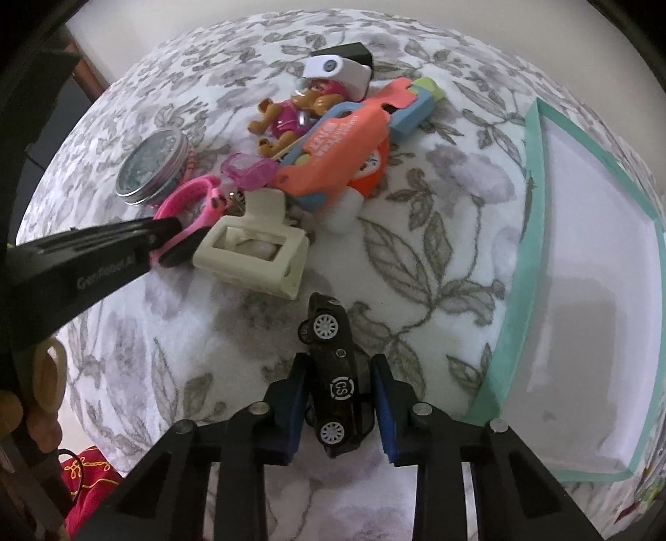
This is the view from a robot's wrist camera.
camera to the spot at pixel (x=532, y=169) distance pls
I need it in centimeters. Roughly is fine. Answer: 13 centimeters
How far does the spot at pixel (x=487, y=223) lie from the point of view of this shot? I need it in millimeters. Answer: 141 millimeters
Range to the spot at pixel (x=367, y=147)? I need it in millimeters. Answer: 122 millimeters
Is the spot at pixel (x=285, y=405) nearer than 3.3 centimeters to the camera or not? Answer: nope
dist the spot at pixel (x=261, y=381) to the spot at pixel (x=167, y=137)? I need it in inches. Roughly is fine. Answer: 8 inches
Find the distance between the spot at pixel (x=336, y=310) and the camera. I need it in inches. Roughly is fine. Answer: 4 inches
